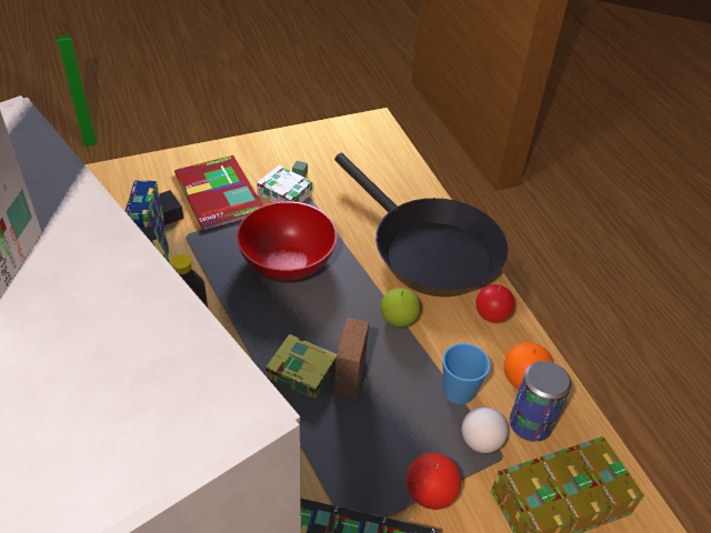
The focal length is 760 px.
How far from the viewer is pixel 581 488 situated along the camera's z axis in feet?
3.438

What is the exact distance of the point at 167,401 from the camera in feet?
1.413

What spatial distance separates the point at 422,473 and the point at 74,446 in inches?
27.65

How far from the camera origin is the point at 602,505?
1031 millimetres

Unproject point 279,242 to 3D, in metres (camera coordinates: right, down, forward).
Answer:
(-0.142, -0.045, 1.423)

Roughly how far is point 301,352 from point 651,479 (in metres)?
1.297

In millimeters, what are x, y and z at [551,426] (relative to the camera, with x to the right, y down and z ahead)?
(289, 237, 1140)

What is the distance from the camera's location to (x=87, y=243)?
51.5 cm

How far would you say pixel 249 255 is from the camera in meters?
1.368

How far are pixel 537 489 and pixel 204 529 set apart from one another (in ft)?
2.350

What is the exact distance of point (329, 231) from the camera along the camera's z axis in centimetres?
138.8

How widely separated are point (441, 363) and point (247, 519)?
0.829 meters

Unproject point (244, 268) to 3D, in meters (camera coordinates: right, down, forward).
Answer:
(-0.201, 0.003, 1.382)

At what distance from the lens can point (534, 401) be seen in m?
1.093

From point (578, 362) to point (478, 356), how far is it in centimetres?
125.3

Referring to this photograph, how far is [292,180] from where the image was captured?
1513 mm

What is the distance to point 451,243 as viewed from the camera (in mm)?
1450
